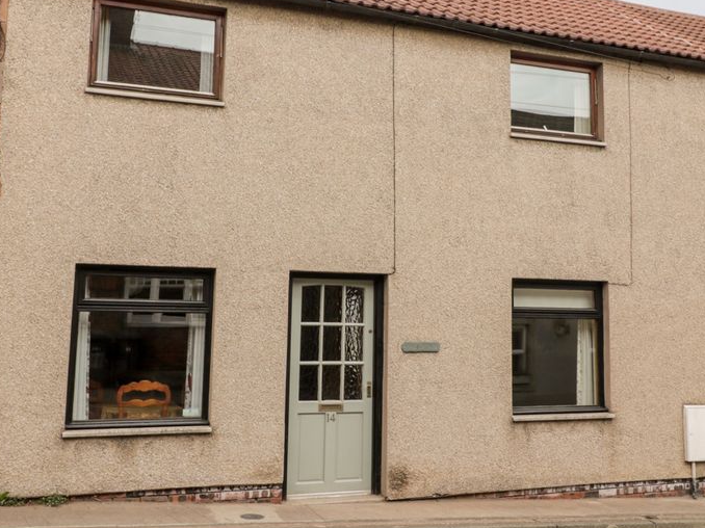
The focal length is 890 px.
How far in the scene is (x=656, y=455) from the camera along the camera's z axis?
10.9 metres

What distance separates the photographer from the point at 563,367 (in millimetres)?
10834

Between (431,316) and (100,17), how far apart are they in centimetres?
482

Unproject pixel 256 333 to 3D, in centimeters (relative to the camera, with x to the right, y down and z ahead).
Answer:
(-100, 71, 932)

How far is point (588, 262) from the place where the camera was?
35.6ft

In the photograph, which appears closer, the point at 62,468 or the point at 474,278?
the point at 62,468

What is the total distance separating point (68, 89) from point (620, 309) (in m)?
6.87

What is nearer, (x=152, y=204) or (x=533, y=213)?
(x=152, y=204)

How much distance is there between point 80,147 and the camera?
8.90m

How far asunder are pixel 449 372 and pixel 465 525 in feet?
6.51

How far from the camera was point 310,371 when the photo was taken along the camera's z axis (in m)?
9.78

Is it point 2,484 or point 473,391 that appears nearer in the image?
point 2,484

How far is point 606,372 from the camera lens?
35.4 feet

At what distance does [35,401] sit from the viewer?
8513 mm

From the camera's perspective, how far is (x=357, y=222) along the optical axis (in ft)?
32.3

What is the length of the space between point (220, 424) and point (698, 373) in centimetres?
611

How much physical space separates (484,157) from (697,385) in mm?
4010

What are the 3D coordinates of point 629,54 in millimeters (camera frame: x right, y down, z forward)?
(3609, -2729, 11364)

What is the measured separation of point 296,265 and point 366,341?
3.99ft

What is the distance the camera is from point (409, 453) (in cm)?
973

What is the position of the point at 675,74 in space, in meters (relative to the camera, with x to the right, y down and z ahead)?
(4.33, -2.55, 11.71)
